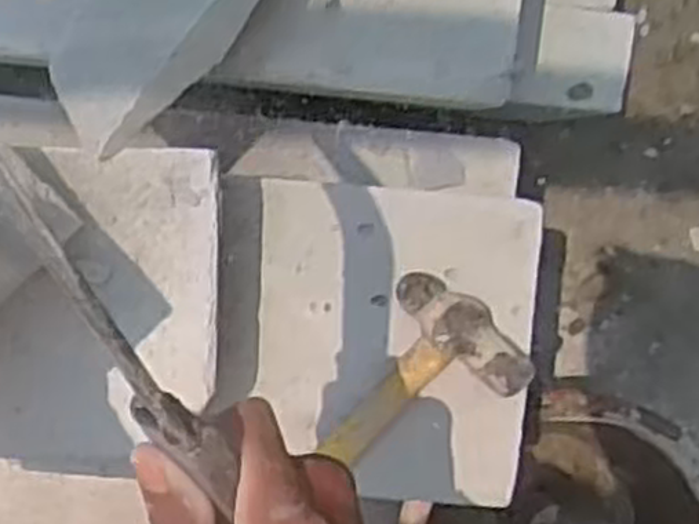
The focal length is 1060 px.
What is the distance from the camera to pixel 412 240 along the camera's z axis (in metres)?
0.686

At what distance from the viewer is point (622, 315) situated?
106.7cm

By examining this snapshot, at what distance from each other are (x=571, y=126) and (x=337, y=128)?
39.6cm

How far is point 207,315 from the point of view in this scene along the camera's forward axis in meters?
0.587

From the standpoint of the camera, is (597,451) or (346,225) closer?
(346,225)

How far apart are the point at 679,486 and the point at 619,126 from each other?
1.132 feet

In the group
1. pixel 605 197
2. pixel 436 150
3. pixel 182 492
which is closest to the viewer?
pixel 182 492

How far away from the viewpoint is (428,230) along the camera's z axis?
688 millimetres

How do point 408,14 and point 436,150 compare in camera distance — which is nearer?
point 408,14

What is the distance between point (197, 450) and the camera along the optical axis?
363 millimetres

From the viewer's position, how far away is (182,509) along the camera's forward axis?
395 mm

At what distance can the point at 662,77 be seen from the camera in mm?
1072

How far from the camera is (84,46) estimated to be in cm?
59.3

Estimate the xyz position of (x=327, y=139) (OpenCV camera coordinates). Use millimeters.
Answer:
(-16, -84, 743)

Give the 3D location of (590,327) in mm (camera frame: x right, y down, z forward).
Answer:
(227, 64, 1072)

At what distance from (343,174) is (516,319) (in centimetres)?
15.2

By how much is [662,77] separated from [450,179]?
0.401 m

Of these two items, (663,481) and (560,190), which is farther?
(560,190)

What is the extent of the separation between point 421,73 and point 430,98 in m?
0.016

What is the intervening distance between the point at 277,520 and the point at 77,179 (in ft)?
0.835

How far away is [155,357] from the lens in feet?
1.922

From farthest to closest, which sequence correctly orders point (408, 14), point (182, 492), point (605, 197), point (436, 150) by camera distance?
point (605, 197) → point (436, 150) → point (408, 14) → point (182, 492)

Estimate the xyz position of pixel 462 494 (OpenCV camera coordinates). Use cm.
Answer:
(7.1, 15.0, 70.1)
